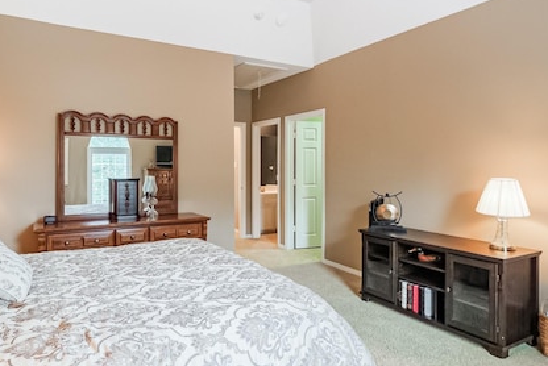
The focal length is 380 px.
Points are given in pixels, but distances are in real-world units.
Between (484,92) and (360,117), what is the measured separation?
142 cm

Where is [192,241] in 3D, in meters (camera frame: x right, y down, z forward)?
(-0.59, 0.42, 2.74)

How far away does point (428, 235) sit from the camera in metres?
3.52

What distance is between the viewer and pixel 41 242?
3113mm

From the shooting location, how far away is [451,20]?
340 centimetres

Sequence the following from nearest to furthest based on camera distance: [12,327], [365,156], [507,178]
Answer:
[12,327], [507,178], [365,156]

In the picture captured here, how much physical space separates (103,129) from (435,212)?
331 cm

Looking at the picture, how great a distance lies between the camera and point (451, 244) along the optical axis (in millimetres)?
3111

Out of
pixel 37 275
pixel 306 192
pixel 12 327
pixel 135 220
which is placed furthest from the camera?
pixel 306 192

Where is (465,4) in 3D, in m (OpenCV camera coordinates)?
(1.64, -1.54, 3.25)

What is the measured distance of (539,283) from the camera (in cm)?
295

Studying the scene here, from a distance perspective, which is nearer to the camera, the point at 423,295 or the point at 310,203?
the point at 423,295

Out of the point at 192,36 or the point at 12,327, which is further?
the point at 192,36

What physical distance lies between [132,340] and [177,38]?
3439mm

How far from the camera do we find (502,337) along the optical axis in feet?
8.76

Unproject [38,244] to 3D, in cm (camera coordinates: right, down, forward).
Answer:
(-198, 51, 314)

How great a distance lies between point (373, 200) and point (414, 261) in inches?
39.5

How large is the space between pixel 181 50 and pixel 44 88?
4.62ft

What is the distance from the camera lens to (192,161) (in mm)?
4194

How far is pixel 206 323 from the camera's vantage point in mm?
1429

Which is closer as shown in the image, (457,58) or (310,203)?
(457,58)

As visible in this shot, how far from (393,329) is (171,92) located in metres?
3.10

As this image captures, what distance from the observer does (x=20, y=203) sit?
3337mm
